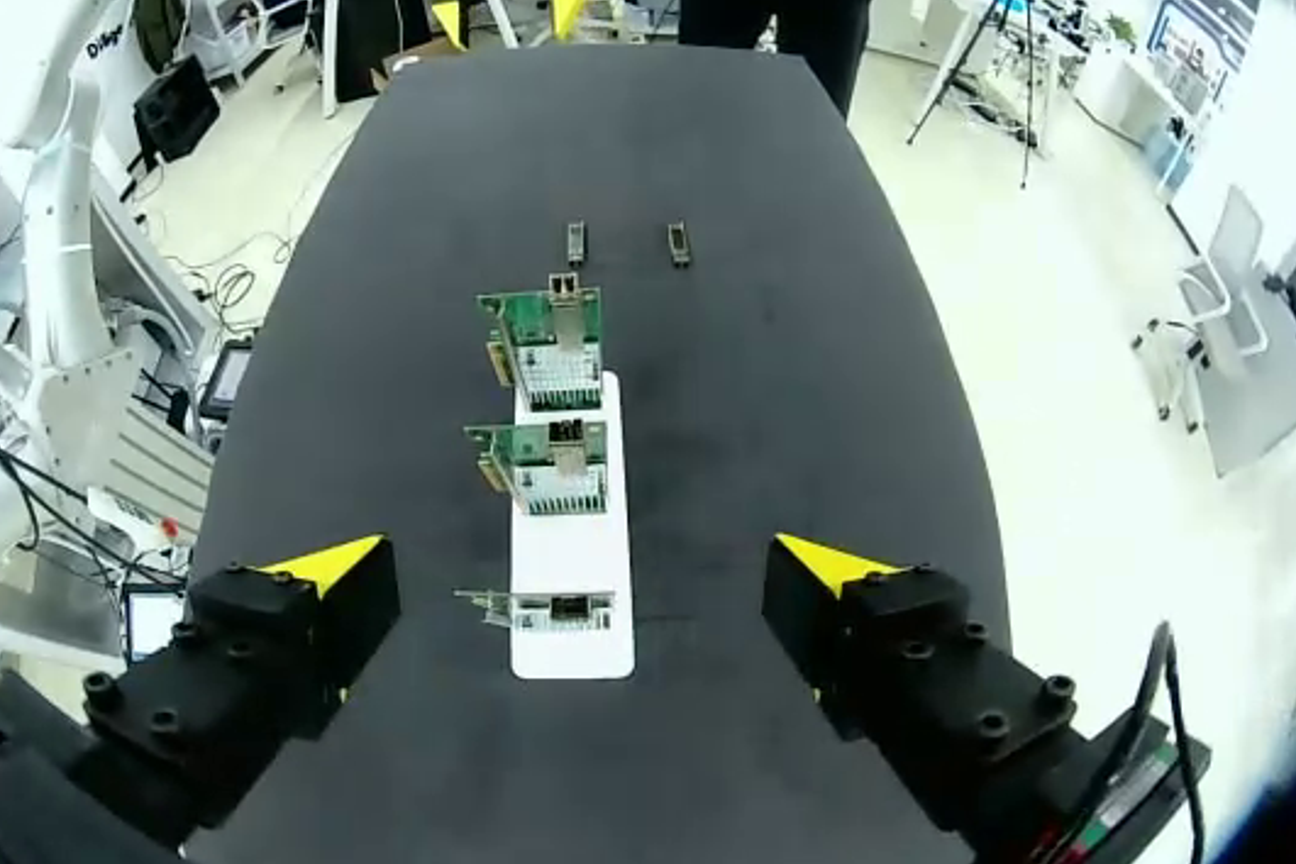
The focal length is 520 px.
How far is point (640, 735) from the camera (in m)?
0.27
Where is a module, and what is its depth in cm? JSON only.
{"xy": [547, 467], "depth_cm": 25.7}
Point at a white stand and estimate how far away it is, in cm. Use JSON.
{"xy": [565, 552], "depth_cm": 33.5}
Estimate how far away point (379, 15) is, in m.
1.75
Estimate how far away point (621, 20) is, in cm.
210.6
